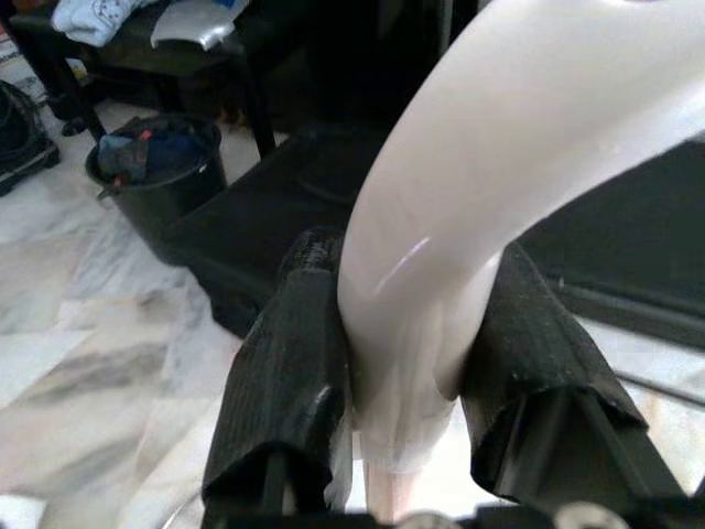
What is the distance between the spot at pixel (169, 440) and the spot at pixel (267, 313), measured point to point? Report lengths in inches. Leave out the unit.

35.5

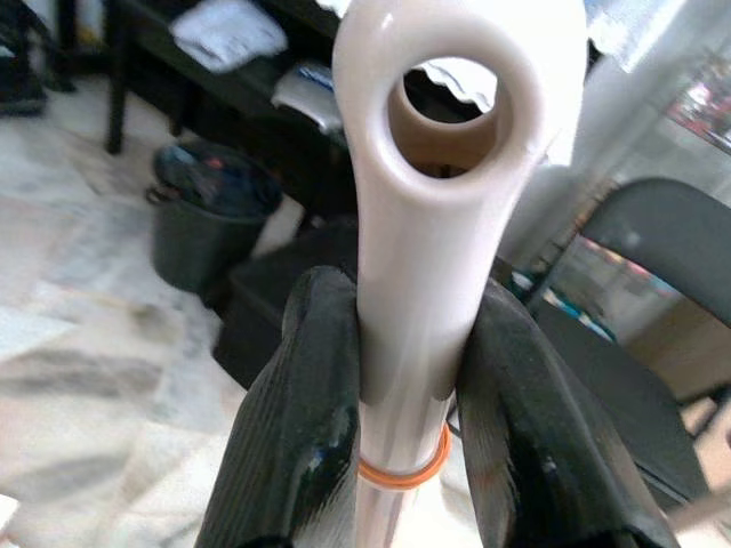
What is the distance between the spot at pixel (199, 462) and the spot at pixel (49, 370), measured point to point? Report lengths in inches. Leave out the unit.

13.3

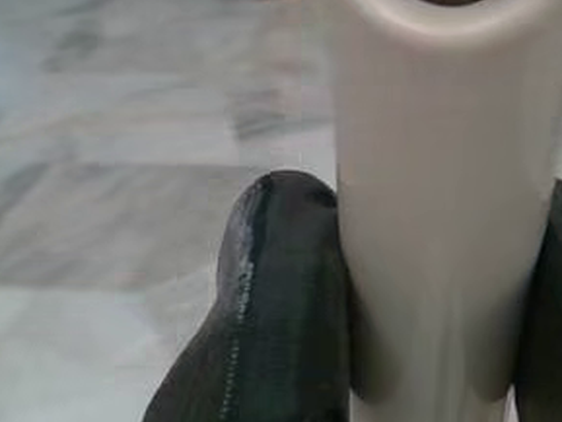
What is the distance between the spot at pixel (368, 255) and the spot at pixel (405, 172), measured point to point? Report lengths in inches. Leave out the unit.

0.5

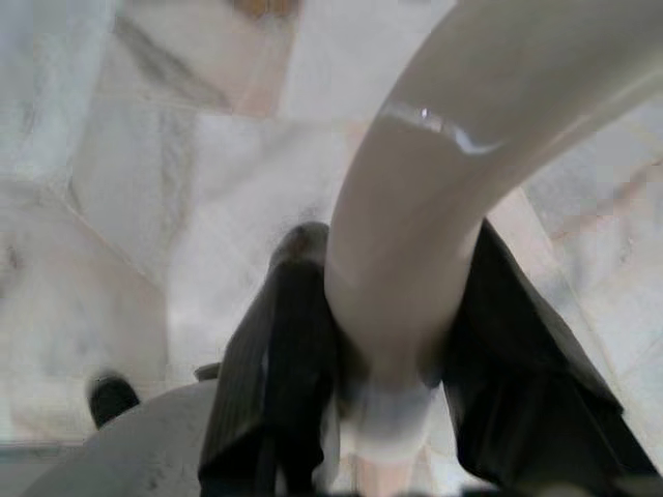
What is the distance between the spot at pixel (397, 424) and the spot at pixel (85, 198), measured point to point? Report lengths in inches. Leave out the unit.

29.9

